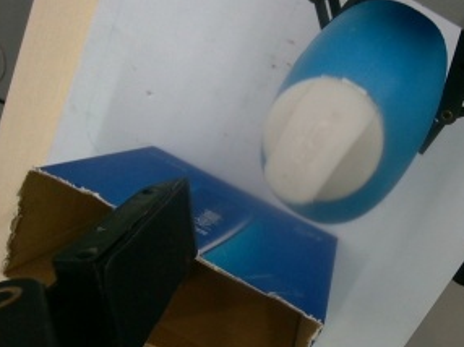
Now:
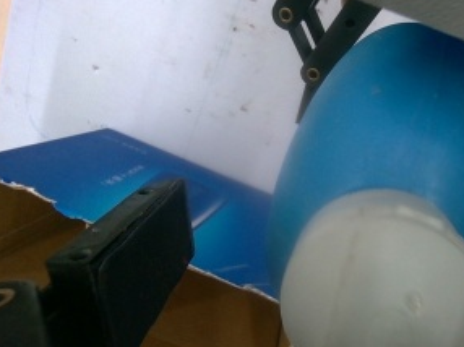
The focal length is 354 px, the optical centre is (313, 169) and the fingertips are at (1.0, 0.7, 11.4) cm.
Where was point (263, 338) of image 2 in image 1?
[279, 346]
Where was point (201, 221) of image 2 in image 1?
[232, 234]
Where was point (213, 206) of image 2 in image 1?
[243, 222]
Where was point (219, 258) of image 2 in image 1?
[247, 267]
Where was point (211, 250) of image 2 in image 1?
[240, 260]
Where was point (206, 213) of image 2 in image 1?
[237, 227]
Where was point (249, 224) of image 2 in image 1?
[272, 241]
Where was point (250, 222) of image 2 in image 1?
[273, 239]
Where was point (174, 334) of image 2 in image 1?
[200, 336]
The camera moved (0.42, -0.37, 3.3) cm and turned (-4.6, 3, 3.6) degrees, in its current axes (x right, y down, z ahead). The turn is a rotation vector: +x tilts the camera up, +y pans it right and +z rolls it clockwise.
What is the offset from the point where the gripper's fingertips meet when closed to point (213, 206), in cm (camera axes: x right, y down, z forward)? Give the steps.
In image 1: (243, 222)
Lens distortion: small
Without the rotation = (243, 222) rotated by (4.6, -3, -3.6) degrees = (227, 199)
Disparity in x = 227 - 213 = 14 px
Pixels from centre = 227 - 313 = -86 px
Depth = (focal length × move right - pixels from centre × move ahead) / disparity = (354 × 0.42 - (-86) × 3.3) / 14 = (148.68 - (-283.8)) / 14 = 432.48 / 14 = 30.9 cm
Right of the camera = (x - centre x) × depth / focal length = (213 - 313) × 30.9 / 354 = -8.7 cm
Down from the camera = (y - centre y) × depth / focal length = (206 - 169) × 30.9 / 354 = 3.2 cm
Offset = (right, down, depth) - fingertips = (-8.7, 3.2, 30.9) - (1.0, 0.7, 11.4) = (-9.7, 2.5, 19.5) cm
Would closing now pinch that exact spot? no
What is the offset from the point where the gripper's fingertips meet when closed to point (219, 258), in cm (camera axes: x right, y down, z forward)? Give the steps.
In image 1: (247, 267)
Lens distortion: small
Without the rotation = (247, 267) rotated by (4.6, -3, -3.6) degrees = (234, 242)
Disparity in y = 242 - 258 = -16 px
Pixels from centre = 242 - 169 = 73 px
Depth = (focal length × move down - pixels from centre × move ahead) / disparity = (354 × (-0.37) - 73 × 3.3) / (-16) = (-130.98 - 240.9) / (-16) = -371.88 / (-16) = 23.2 cm
Right of the camera = (x - centre x) × depth / focal length = (219 - 313) × 23.2 / 354 = -6.2 cm
Down from the camera = (y - centre y) × depth / focal length = (258 - 169) × 23.2 / 354 = 5.8 cm
Offset = (right, down, depth) - fingertips = (-6.2, 5.8, 23.2) - (1.0, 0.7, 11.4) = (-7.2, 5.1, 11.8) cm
Would closing now pinch that exact spot? no
